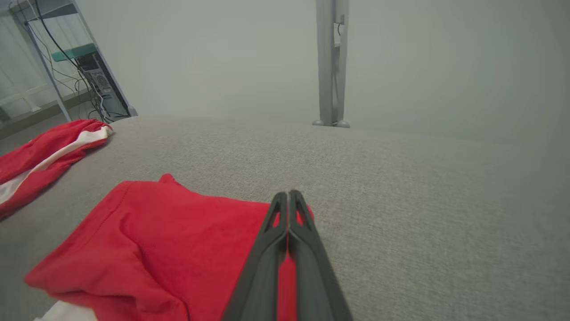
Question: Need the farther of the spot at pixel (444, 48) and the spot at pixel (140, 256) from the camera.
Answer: spot at pixel (444, 48)

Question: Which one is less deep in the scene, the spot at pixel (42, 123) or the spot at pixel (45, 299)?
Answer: spot at pixel (45, 299)

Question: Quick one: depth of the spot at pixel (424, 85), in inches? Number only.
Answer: 20.0

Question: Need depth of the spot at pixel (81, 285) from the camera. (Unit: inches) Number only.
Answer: 5.3

